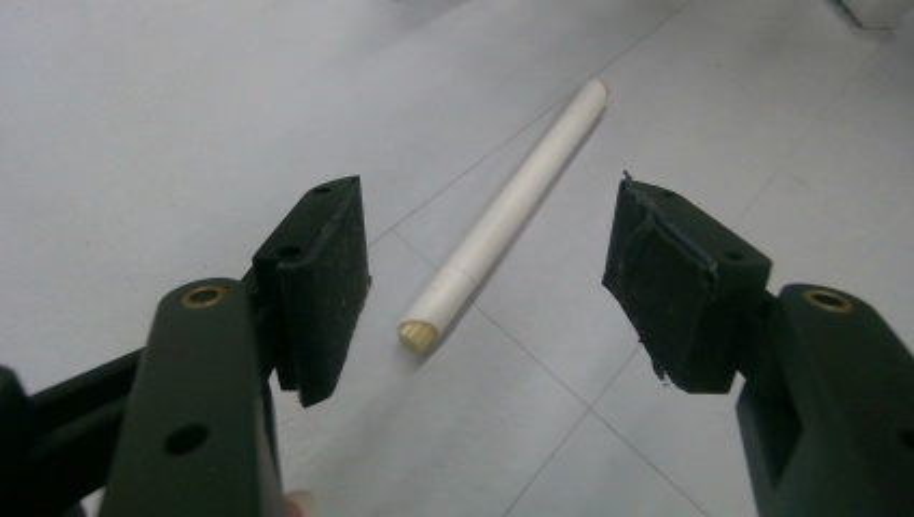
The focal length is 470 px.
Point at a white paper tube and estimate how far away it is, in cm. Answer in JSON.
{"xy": [507, 216], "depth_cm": 17.0}
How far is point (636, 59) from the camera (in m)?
0.234
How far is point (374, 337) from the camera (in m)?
0.153
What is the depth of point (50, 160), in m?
0.180
